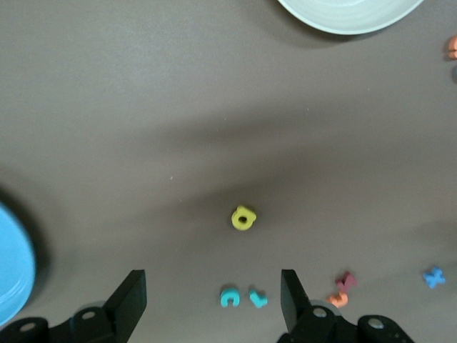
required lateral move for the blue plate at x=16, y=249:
Left
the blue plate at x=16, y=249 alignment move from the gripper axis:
Left: 22 cm, down: 3 cm
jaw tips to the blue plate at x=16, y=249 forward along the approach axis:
13 cm
